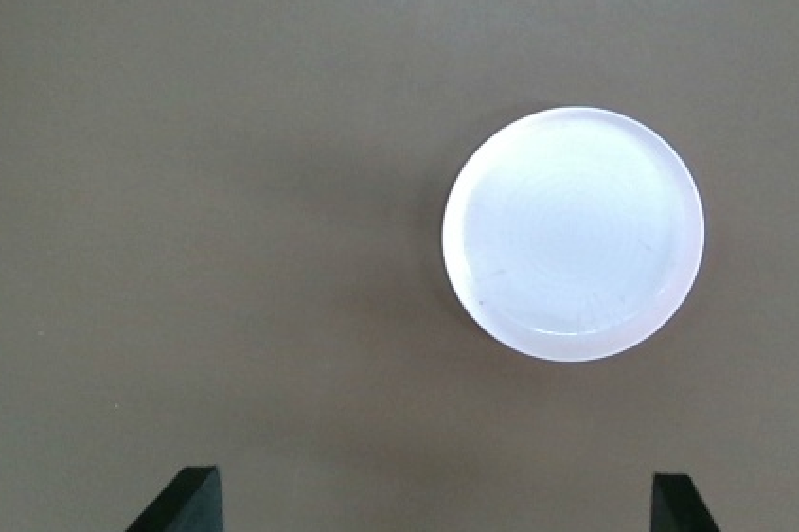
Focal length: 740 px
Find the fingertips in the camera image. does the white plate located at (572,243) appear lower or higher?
higher
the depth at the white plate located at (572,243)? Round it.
53cm
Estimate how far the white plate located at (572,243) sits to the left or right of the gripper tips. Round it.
7cm right
